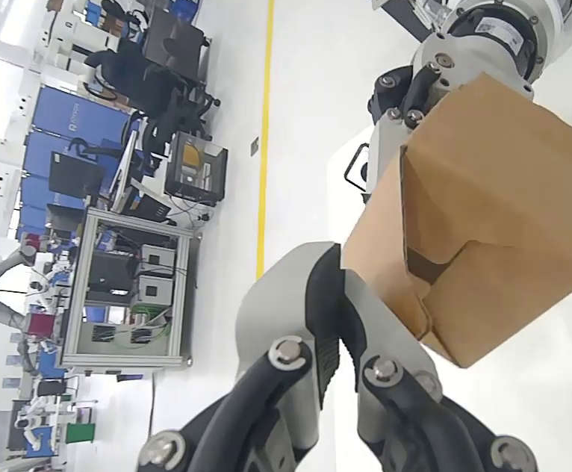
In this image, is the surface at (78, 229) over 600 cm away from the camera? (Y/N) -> N
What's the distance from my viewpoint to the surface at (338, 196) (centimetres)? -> About 67.2 cm.
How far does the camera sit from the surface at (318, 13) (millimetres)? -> It's 2357 mm away.
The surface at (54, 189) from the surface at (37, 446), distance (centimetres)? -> That's roughly 580.7 cm.
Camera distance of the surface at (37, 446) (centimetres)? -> Estimated at 627.9 cm.
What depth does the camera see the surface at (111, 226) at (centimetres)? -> Somewhere near 329.0 cm.
